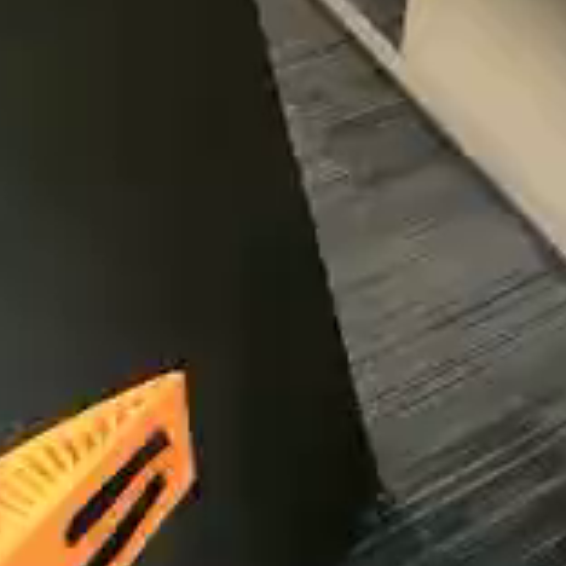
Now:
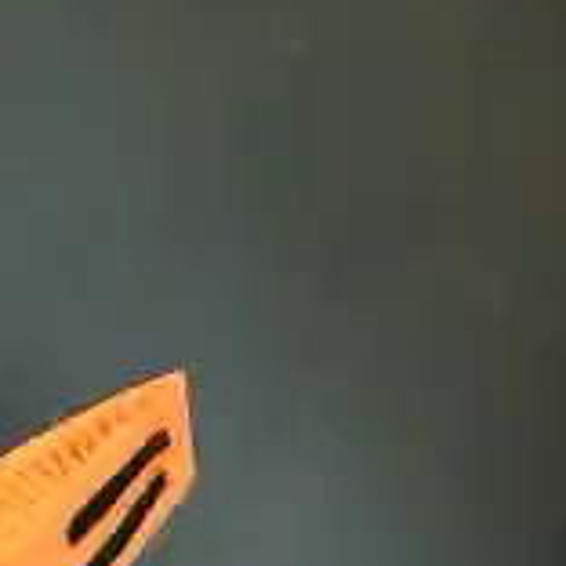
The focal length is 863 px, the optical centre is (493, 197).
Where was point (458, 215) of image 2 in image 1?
out of view
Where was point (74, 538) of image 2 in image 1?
on the gripper
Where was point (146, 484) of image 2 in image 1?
on the gripper
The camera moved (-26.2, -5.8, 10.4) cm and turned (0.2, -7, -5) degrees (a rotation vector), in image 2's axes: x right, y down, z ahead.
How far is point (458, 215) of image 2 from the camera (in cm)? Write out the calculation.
In image 1: out of view, so can't triangulate
Depth ≈ 37.3 cm
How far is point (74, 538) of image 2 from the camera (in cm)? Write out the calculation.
In image 1: it moves with the camera, so can't triangulate
Depth ≈ 14.4 cm
